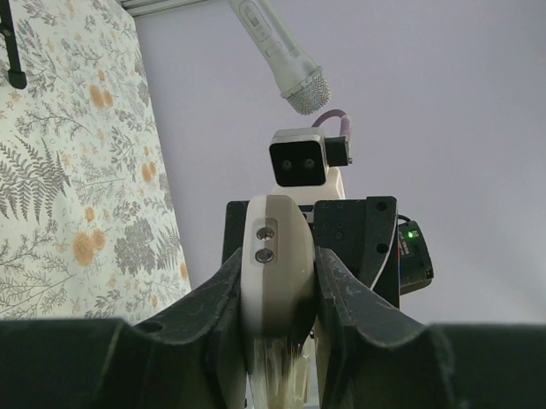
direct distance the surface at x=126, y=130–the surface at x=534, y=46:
0.881m
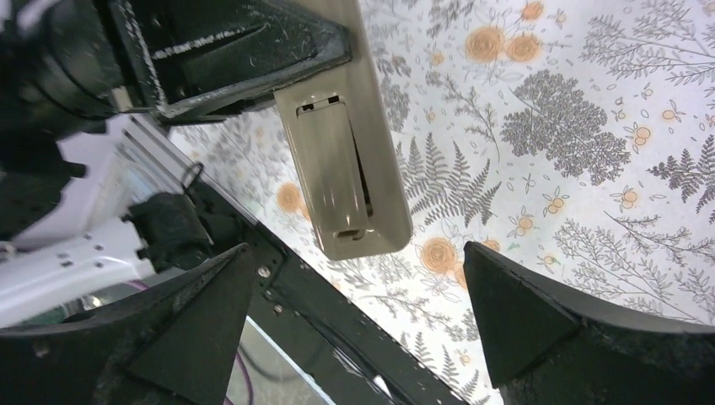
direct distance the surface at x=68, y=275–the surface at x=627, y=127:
0.560m
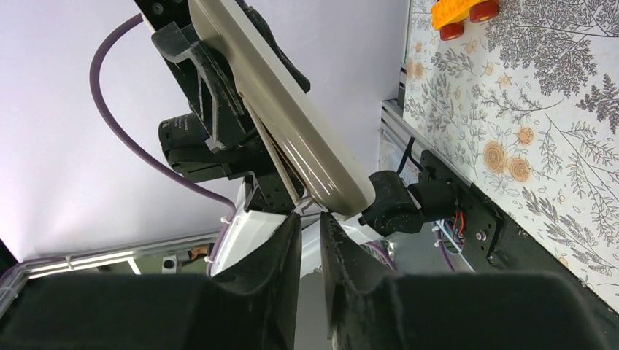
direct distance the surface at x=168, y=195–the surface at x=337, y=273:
0.756m
